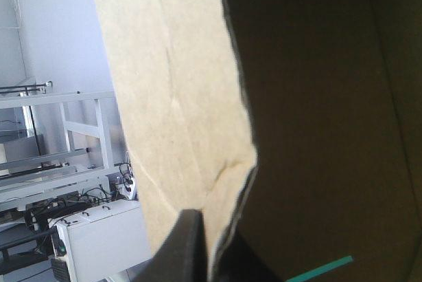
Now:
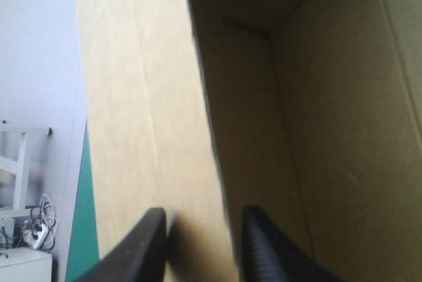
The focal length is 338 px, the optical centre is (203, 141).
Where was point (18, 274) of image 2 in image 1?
[121, 222]
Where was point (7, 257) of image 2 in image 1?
[109, 209]
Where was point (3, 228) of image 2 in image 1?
[100, 185]
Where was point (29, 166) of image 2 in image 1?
[108, 128]
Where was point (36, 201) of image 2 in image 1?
[121, 158]
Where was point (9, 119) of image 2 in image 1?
[81, 88]
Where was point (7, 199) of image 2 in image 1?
[98, 161]
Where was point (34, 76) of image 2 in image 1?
[92, 42]
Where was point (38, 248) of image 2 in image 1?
[133, 198]
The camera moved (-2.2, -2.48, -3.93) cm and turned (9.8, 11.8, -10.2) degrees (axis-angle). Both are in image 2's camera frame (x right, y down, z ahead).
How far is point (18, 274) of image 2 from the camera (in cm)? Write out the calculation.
In image 1: (121, 222)
Lens distortion: small
Without the rotation = (121, 222) rotated by (-9.8, -11.8, 10.2) degrees = (14, 271)
Parallax in x = 14 - 18 = -4 px, too small to triangulate
Depth by eye ≈ 255.1 cm
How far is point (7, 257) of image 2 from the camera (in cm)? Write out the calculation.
In image 1: (109, 209)
Lens distortion: small
Without the rotation = (109, 209) rotated by (-9.8, -11.8, 10.2) degrees = (3, 254)
Parallax in x = 3 - 7 = -4 px, too small to triangulate
Depth by eye ≈ 262.4 cm
